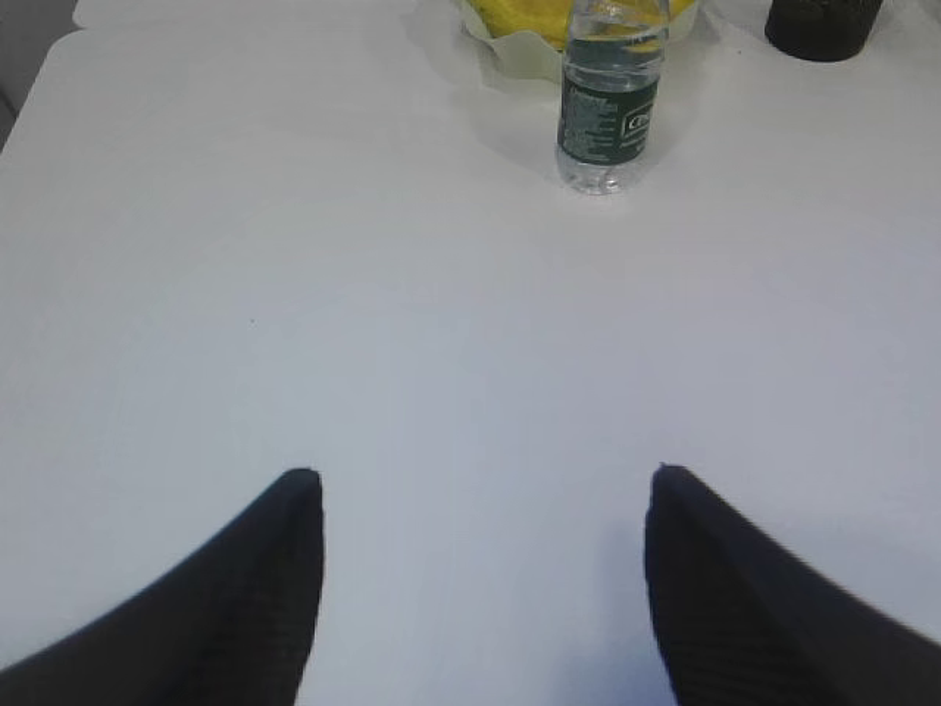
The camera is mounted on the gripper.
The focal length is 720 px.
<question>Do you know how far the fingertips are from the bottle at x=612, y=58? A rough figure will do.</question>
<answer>36 centimetres</answer>
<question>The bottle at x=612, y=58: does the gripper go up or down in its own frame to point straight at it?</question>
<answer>up</answer>
